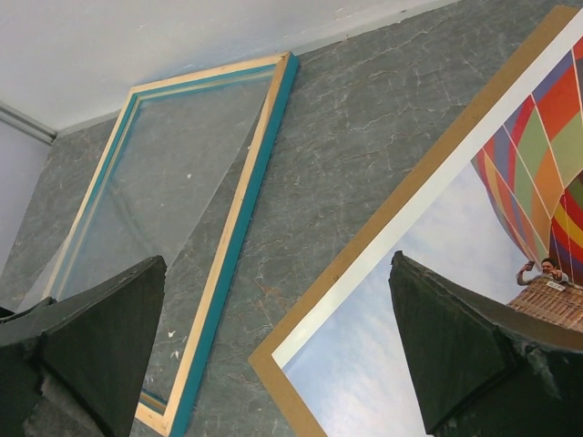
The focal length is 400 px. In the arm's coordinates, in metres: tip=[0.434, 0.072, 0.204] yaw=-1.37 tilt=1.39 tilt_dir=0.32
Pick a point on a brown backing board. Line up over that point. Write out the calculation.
Brown backing board: pixel (527, 56)
Where the gripper would land: (412, 340)
Offset right in the picture ≈ 0.130 m
Offset up in the picture ≈ 0.214 m
Picture right, in the arm's axes = (cos(yaw), sin(yaw)) = (cos(-1.37), sin(-1.37)) = (0.199, -0.980)
Picture up, in the arm's axes = (-sin(yaw), cos(yaw)) = (0.980, 0.199)
Move = offset right × picture right + offset up × picture up = 0.130 × (0.199, -0.980) + 0.214 × (0.980, 0.199) = (0.236, -0.085) m
New position = tip + move = (0.434, 0.072) + (0.236, -0.085) = (0.670, -0.013) m
Length of the move = √(0.236² + (-0.085)²) = 0.251 m
Lined up before moving (within 0.02 m)? 0.251 ≥ 0.02, so no
